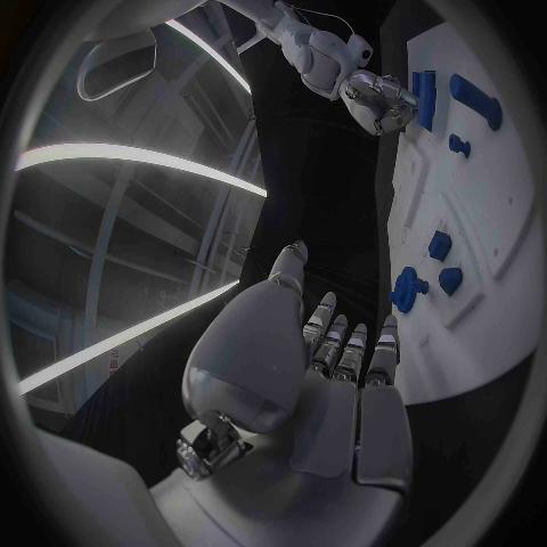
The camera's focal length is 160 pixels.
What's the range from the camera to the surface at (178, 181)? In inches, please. 78.4 inches
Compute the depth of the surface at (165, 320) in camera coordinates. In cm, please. 166.7 centimeters
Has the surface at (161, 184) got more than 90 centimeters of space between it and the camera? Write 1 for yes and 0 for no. 1
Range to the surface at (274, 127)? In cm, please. 133.2 centimeters
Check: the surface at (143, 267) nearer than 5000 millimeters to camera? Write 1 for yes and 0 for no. 1
